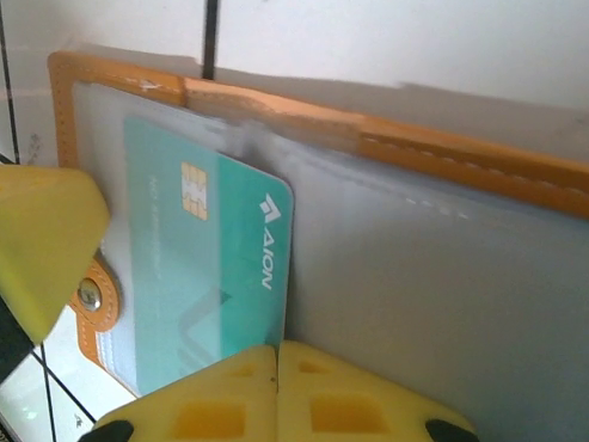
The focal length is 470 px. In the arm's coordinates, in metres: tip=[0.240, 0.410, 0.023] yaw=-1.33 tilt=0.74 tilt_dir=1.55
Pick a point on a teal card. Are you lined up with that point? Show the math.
Teal card: pixel (210, 218)
Going straight down, the gripper lands at: (291, 360)
Gap right in the image: about -0.019 m
Gap up in the image: about 0.027 m
Image right, in the arm's axes = (cos(yaw), sin(yaw)) = (cos(-1.33), sin(-1.33)) = (0.238, -0.971)
Image up, in the arm's axes = (-sin(yaw), cos(yaw)) = (0.971, 0.238)
Move = gap right * image right + gap up * image up = -0.019 * (0.238, -0.971) + 0.027 * (0.971, 0.238) = (0.022, 0.025) m
Goal = tip + move = (0.240, 0.410) + (0.022, 0.025) = (0.262, 0.435) m
Length of the move = sqrt(0.022^2 + 0.025^2) = 0.033 m
Lined up (within 0.02 m)? 0.033 >= 0.02, so no
